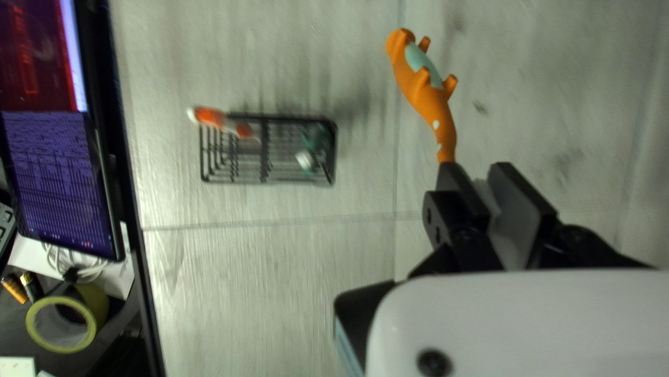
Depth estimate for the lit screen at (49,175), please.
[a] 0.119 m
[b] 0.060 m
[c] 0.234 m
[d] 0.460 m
d
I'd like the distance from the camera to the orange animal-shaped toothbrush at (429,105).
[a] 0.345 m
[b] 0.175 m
b
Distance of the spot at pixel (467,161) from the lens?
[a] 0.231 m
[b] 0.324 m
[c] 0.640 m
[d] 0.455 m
d
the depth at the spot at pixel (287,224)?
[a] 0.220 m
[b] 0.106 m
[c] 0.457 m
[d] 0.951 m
c
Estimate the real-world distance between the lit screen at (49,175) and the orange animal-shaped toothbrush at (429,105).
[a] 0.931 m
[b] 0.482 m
b
